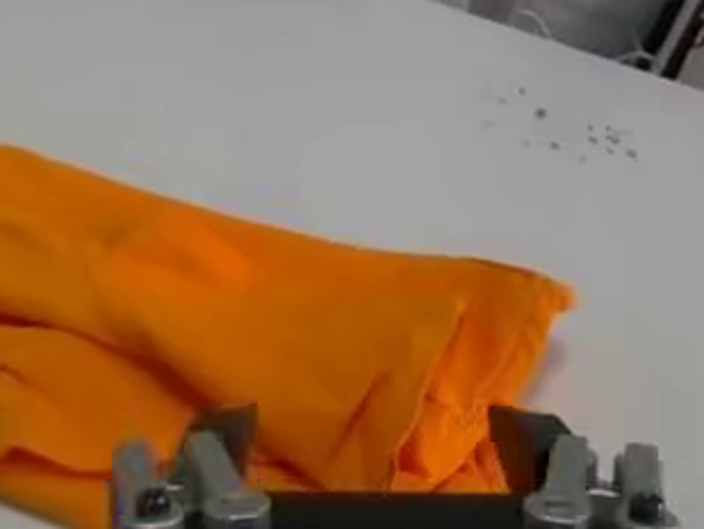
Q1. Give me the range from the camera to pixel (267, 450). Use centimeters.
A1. About 28.2cm from the camera.

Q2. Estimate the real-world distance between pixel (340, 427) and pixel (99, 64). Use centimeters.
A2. My estimate is 28.5cm.

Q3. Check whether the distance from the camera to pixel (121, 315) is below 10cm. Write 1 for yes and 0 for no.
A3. 0

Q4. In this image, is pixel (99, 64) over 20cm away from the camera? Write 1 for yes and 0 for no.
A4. 1

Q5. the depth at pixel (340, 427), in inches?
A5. Roughly 11.3in.

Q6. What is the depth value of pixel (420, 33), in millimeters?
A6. Depth: 598mm.

